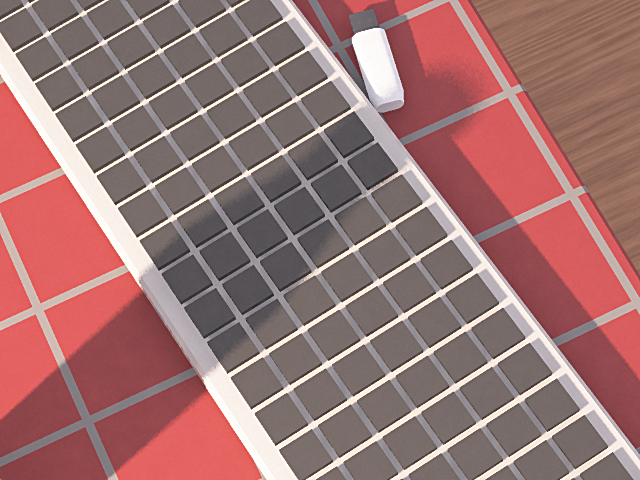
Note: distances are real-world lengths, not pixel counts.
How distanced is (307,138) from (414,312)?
97 millimetres

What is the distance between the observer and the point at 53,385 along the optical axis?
761 millimetres

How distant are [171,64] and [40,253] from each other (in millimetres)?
104

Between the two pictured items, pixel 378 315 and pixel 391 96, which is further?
pixel 391 96

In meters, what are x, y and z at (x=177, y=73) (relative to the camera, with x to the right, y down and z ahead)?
(-0.065, -0.075, 0.806)

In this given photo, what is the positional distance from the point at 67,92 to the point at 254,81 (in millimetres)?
85

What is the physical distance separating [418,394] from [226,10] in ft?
0.68

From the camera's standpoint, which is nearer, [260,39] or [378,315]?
[378,315]

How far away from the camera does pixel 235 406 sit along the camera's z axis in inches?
28.99

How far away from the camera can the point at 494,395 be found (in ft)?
2.38

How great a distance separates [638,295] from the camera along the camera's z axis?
759 mm

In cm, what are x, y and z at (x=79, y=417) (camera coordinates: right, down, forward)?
(-10.2, 7.5, 75.4)

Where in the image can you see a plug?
(376, 62)

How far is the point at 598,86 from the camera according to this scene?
1568mm

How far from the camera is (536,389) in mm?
730

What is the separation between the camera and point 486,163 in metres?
0.79

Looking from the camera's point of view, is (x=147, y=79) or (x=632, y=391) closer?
(x=632, y=391)

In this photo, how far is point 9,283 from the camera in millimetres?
783
